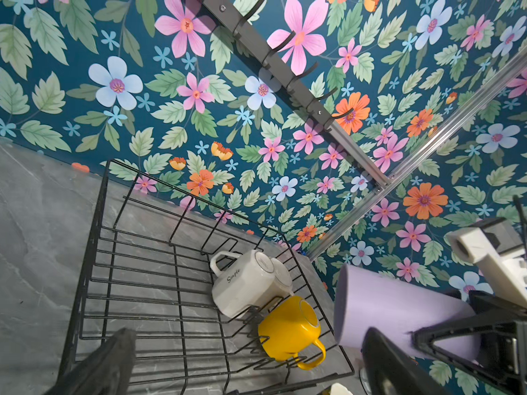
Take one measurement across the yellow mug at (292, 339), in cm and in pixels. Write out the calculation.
True span ≈ 11.0 cm
Edge pixels: (269, 356), (318, 321)
Span in the image = √((318 − 269)² + (356 − 321)²) = 60 px
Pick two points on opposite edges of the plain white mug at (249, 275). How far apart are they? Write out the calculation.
True span ≈ 16.4 cm
Edge pixels: (212, 289), (283, 263)
Span in the image = √((283 − 212)² + (289 − 263)²) = 76 px
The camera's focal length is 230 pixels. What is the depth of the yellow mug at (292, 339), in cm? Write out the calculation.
Depth = focal length × true span / span in the image = 230 × 11.0 / 60 = 42.2 cm
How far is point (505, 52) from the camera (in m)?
0.652
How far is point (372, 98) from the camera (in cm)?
62.2
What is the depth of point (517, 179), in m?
0.618
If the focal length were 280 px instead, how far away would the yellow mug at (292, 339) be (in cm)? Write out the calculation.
Depth = focal length × true span / span in the image = 280 × 11.0 / 60 = 51.3 cm
